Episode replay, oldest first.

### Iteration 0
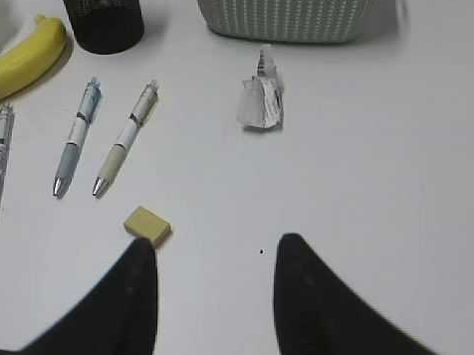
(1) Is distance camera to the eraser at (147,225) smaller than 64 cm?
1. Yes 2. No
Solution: 1
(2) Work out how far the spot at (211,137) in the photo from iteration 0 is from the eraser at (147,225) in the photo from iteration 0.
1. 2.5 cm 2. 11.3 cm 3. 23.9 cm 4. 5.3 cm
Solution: 2
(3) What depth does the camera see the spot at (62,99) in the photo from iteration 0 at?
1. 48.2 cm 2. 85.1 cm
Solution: 1

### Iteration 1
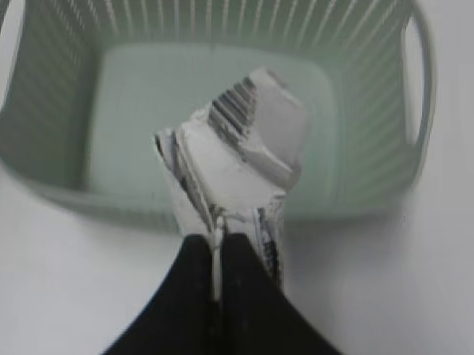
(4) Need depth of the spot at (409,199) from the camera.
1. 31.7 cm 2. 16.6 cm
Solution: 1
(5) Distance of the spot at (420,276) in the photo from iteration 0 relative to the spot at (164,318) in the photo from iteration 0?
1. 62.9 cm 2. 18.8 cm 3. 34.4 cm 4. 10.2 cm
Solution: 2
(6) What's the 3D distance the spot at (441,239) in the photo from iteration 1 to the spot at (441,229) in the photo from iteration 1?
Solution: 0.6 cm

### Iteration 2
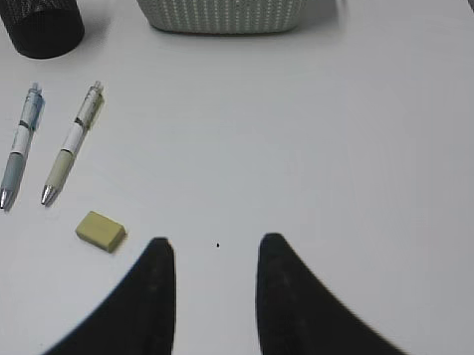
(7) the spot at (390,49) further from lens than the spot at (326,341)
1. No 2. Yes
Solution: 2
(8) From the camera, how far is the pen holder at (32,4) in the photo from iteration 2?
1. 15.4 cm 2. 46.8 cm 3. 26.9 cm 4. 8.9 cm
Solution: 2
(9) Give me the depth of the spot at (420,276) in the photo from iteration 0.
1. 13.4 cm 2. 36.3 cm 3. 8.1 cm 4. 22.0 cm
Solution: 2

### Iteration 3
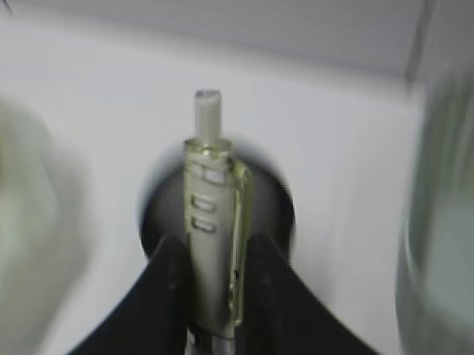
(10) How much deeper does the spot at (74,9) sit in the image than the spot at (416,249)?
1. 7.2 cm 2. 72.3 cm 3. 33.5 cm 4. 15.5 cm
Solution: 4
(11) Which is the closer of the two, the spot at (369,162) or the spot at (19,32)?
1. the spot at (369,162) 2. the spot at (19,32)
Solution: 1
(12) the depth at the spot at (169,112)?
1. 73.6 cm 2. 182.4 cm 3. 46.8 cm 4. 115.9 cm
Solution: 3
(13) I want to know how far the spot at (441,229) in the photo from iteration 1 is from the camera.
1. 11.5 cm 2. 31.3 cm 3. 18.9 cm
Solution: 2

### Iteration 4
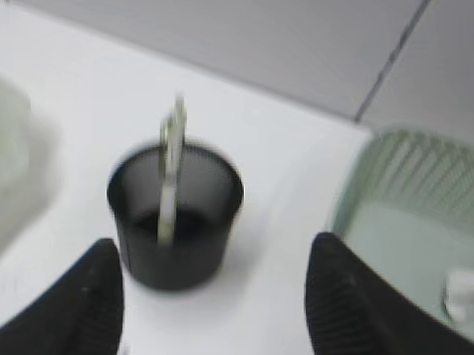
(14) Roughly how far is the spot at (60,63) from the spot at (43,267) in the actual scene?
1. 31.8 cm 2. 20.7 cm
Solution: 2
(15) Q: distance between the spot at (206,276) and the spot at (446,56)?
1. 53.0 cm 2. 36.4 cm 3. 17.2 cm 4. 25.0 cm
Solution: 4

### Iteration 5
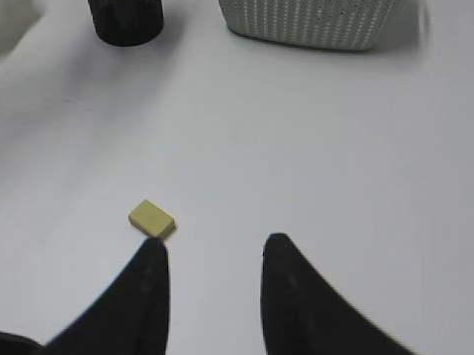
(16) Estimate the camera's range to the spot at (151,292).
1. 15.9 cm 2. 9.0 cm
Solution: 2
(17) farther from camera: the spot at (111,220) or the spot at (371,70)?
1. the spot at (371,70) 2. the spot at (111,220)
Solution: 1
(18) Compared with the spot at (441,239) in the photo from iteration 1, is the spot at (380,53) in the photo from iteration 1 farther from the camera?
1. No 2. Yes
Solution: 1
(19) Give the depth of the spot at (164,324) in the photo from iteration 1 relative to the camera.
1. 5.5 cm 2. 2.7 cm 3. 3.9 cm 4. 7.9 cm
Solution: 4
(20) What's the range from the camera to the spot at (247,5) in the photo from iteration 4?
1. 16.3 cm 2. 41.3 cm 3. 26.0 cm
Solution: 2
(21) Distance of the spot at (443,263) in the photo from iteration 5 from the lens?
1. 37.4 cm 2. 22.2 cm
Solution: 1
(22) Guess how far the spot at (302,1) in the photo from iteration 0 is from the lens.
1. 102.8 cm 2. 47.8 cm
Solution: 2
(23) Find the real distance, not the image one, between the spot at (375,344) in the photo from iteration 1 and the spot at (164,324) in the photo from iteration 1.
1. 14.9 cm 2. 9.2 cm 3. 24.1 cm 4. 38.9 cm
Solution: 3
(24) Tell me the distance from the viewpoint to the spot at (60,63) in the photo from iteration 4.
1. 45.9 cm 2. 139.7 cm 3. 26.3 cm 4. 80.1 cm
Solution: 1
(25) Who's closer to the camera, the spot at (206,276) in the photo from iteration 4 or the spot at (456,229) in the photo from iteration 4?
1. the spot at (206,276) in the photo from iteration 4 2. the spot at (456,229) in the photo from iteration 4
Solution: 1
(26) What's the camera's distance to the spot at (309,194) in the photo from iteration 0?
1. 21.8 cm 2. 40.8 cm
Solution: 2
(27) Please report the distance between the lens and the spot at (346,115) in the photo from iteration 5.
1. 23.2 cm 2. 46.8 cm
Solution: 2
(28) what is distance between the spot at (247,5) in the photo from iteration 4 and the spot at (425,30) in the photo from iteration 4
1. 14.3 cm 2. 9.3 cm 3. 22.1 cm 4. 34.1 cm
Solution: 1
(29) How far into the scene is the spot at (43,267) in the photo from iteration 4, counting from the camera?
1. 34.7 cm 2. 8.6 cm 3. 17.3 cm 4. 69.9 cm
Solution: 1
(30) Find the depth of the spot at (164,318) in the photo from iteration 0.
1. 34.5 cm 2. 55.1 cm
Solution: 1
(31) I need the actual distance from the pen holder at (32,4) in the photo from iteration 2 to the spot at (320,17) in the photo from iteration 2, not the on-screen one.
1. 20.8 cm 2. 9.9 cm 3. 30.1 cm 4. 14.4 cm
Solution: 3
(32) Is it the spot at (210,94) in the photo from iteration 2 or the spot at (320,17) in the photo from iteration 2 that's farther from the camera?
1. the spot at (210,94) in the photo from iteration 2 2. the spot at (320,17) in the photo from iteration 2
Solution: 2
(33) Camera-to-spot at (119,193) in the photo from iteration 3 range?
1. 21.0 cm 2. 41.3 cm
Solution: 2
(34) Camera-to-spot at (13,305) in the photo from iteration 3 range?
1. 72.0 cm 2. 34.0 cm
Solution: 2
